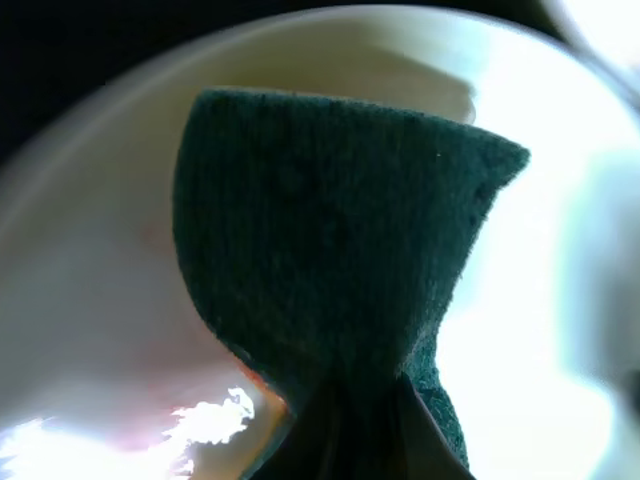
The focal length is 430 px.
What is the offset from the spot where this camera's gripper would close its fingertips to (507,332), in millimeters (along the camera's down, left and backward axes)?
(-5, -49, -35)

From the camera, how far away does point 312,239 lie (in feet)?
0.267

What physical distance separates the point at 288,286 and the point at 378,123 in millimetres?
34

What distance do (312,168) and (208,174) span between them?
2.2 centimetres

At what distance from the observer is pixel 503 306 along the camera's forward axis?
0.423 ft

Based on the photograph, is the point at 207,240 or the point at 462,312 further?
the point at 462,312

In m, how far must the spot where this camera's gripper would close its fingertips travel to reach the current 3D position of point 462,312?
0.049

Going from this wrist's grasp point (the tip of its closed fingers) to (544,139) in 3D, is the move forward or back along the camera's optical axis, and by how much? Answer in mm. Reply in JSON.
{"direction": "forward", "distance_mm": 26}

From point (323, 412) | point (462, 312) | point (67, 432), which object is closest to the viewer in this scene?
point (323, 412)

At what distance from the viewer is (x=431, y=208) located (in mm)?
81

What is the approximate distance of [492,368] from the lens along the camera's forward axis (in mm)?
132

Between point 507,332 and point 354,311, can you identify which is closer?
point 354,311

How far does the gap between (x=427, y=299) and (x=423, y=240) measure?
0.012 meters

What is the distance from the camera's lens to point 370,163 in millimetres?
78

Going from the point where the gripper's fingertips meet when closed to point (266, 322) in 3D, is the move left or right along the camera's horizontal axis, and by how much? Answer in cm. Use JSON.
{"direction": "left", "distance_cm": 2.0}

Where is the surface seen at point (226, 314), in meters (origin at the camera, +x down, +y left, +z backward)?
(0.015, 0.019, -0.093)

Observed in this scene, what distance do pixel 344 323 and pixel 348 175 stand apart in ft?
0.090

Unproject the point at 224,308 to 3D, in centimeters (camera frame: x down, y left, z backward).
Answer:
(1.4, 2.0, -9.3)

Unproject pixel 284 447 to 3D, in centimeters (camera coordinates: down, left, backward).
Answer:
(3.0, 0.5, -6.3)

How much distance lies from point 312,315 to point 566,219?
0.092 m

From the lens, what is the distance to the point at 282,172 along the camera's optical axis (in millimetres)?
81

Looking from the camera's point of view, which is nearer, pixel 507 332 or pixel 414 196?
pixel 414 196

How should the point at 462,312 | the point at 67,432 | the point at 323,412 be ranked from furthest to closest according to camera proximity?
1. the point at 462,312
2. the point at 67,432
3. the point at 323,412

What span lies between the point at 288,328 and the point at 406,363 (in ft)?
0.079

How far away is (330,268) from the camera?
0.081 m

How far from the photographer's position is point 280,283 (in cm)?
8.4

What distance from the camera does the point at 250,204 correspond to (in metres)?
0.084
